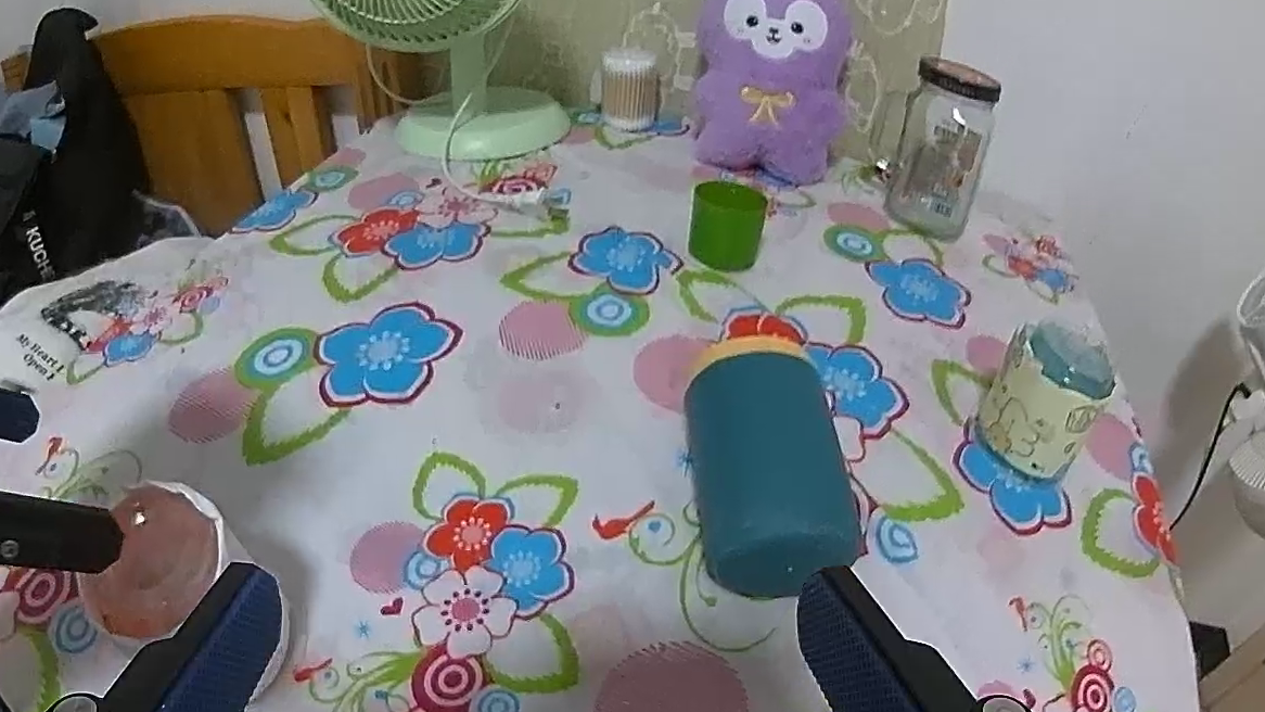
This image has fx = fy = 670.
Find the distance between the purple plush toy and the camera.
Approx. 485 mm.
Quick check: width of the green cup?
Approx. 48 mm.
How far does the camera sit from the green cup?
Approx. 418 mm.
